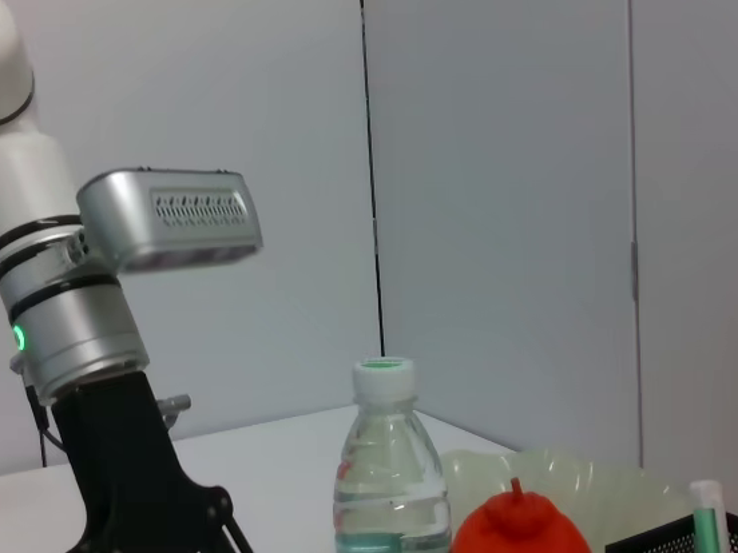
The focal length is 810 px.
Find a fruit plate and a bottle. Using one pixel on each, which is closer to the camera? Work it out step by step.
Fruit plate: at (612, 492), depth ≈ 57.9 cm
Bottle: at (377, 492), depth ≈ 39.7 cm
Comparison: 39.7 < 57.9
Closer to the camera: bottle
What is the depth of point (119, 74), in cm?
85.6
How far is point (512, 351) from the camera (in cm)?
79.8
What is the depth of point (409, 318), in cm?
95.9
